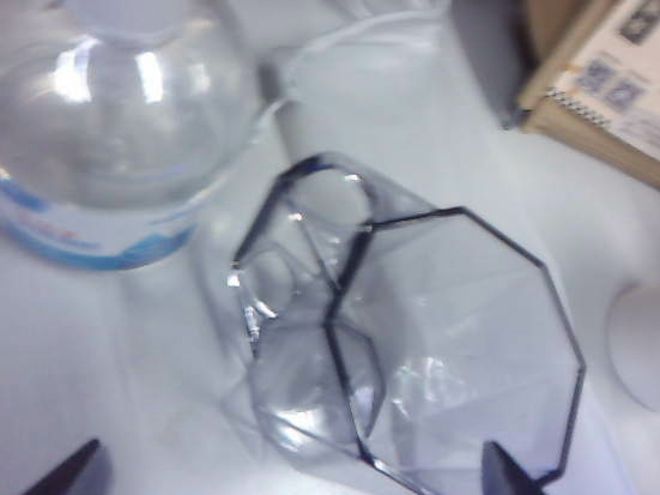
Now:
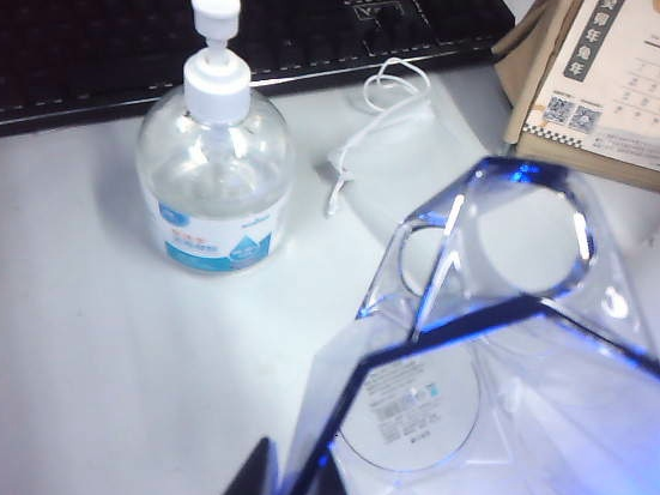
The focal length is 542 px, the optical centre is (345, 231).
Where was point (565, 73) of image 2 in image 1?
[623, 30]
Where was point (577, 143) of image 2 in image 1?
[605, 123]
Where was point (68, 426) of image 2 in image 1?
out of view
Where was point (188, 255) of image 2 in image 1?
[47, 246]
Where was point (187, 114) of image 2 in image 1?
[58, 3]
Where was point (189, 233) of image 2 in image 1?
[49, 221]
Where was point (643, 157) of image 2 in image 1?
out of view
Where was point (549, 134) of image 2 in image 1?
[576, 105]
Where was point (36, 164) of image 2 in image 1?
out of view
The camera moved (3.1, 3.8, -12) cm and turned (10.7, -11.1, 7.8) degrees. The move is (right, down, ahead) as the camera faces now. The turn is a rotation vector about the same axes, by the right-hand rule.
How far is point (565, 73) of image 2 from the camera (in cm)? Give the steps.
In image 1: (623, 30)
Lens distortion: small
Corrected for the turn = (623, 30) rotated by (-10.7, 11.1, -7.8) degrees = (723, 77)
Parallax in x = 723 - 565 = 158 px
Pixels from centre = 723 - 345 = 378 px
Depth = (focal length × move right - pixels from centre × move ahead) / parallax = (542 × 3.1 - 378 × (-12)) / 158 = (1680.2 - (-4536)) / 158 = 6216.2 / 158 = 39.3 cm
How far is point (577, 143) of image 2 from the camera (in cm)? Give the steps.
In image 1: (605, 123)
Lens distortion: small
Corrected for the turn = (605, 123) rotated by (-10.7, 11.1, -7.8) degrees = (727, 174)
Parallax in x = 727 - 577 = 150 px
Pixels from centre = 727 - 345 = 382 px
Depth = (focal length × move right - pixels from centre × move ahead) / parallax = (542 × 3.1 - 382 × (-12)) / 150 = (1680.2 - (-4584)) / 150 = 6264.2 / 150 = 41.8 cm
